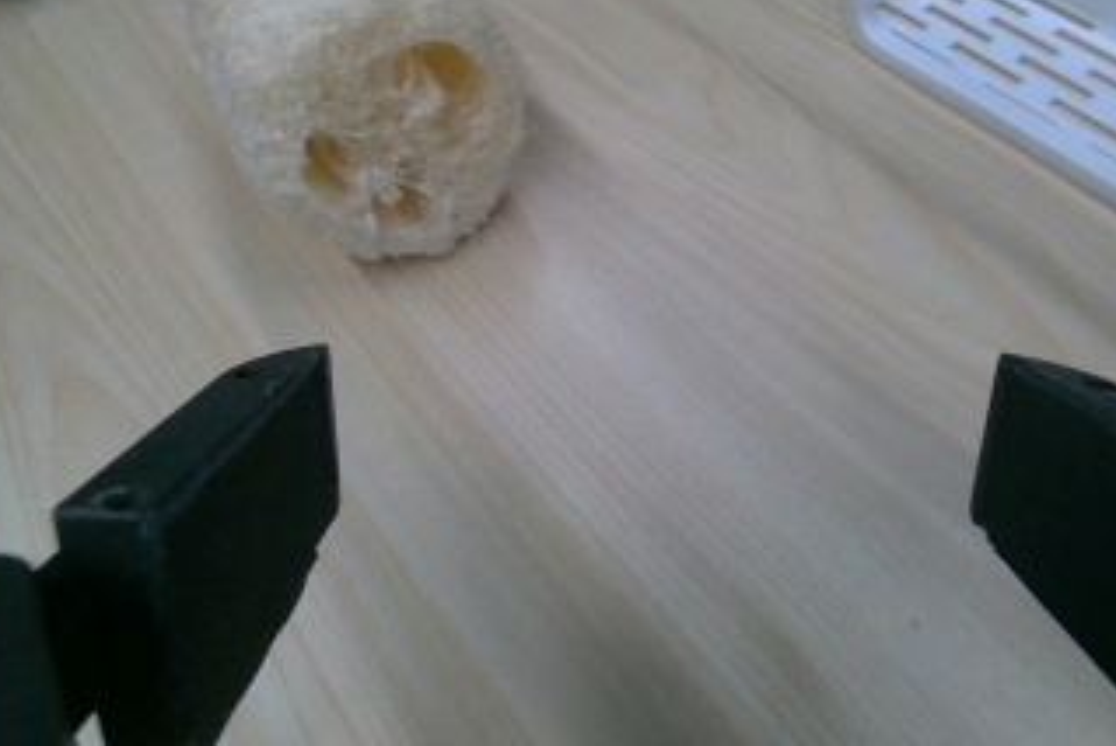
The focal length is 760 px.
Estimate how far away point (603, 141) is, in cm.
20.4
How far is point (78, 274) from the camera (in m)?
0.188
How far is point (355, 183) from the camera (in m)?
0.164
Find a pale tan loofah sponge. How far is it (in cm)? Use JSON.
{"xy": [355, 61], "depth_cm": 14.7}
